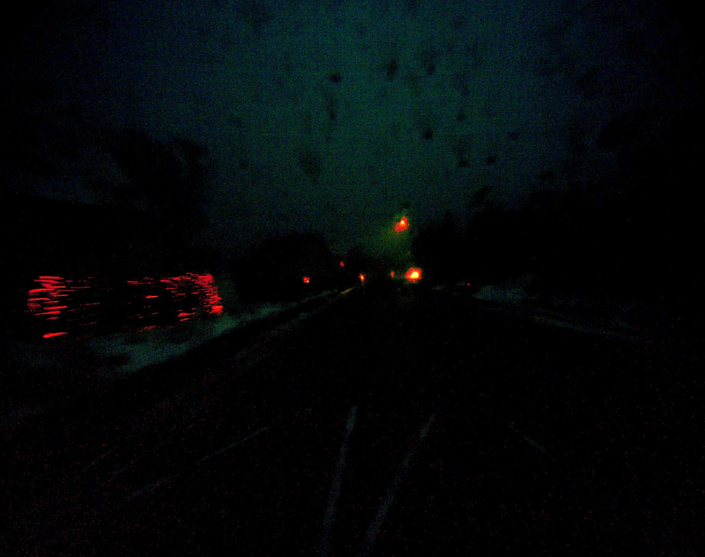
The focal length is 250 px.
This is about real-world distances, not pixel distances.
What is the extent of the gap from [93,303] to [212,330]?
2.83 metres

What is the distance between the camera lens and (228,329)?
819 cm

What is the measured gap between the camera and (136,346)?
223 inches

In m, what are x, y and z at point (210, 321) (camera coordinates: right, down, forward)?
(-4.72, 1.41, 8.12)

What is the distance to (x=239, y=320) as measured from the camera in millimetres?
9472

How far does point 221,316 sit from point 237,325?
6.53ft

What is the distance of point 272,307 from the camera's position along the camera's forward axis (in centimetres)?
1636

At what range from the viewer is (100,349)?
5.52 meters

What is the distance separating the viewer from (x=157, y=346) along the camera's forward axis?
6.14m

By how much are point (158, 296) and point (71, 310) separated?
2.32 metres

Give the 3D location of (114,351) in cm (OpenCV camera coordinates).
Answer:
(-533, 161, 552)

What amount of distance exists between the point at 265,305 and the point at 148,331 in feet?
31.5

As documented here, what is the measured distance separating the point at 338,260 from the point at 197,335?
5574 centimetres

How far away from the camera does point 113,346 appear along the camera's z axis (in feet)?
18.8

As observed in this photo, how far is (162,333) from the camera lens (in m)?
7.17

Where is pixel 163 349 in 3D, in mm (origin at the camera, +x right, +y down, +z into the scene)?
(-4555, 1688, 5928)

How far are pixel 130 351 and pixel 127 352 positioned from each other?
0.05 meters

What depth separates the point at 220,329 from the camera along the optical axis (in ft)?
26.6
